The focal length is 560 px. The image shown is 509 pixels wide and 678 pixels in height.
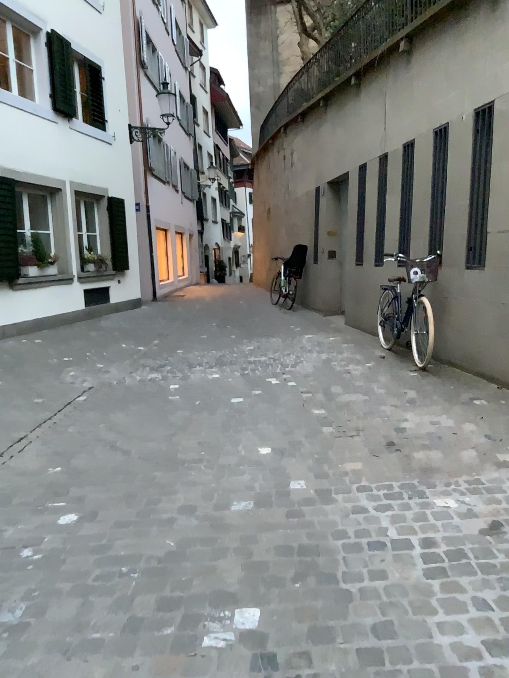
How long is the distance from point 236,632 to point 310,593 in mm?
322

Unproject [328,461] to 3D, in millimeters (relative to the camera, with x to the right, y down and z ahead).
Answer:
(437, 751, 3273)

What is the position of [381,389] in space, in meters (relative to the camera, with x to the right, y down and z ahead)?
(1.05, 0.48, 4.64)

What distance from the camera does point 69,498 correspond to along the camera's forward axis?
303 centimetres

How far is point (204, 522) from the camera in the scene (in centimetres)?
265

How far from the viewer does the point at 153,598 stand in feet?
6.85

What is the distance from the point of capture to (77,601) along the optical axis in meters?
2.11

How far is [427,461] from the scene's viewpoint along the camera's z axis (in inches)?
124

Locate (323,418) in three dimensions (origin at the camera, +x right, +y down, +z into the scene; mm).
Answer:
(501, 623, 4039)

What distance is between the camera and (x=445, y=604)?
1932 millimetres

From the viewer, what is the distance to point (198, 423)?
411 cm

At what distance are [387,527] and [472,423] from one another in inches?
58.9

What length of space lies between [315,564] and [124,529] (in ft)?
3.06

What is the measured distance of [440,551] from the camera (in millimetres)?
2246

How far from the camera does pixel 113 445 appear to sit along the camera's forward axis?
380cm

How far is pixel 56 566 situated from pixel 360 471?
160 cm

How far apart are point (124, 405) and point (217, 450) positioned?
1.42 meters
